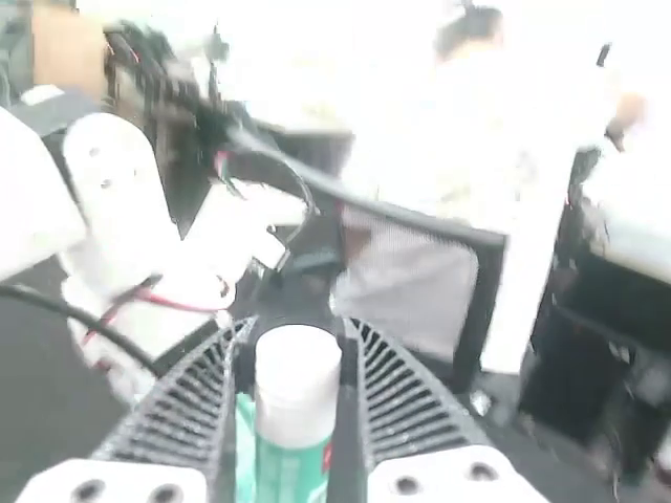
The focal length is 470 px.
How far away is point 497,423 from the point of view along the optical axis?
0.47m

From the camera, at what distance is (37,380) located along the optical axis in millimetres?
415

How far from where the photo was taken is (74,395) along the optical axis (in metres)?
0.41

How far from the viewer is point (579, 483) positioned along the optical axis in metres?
0.42

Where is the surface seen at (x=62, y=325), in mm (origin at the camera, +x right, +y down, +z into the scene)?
(-287, 75, 482)

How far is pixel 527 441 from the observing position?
0.46m

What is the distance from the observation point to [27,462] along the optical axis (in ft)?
1.14

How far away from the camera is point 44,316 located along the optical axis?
48.8cm

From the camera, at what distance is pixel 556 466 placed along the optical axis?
436 mm

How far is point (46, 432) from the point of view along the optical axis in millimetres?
374
